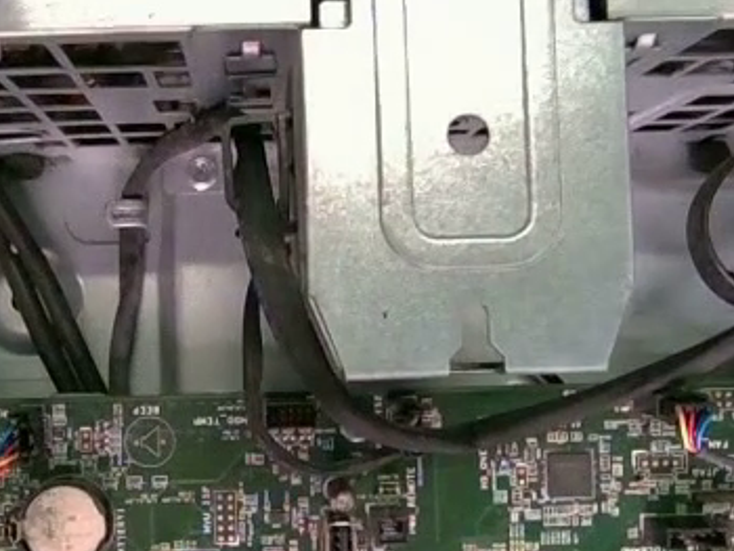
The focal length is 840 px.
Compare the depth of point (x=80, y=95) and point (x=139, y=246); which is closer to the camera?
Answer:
point (x=80, y=95)
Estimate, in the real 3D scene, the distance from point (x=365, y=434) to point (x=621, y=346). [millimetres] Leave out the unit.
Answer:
101
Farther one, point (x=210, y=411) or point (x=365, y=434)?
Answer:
point (x=210, y=411)
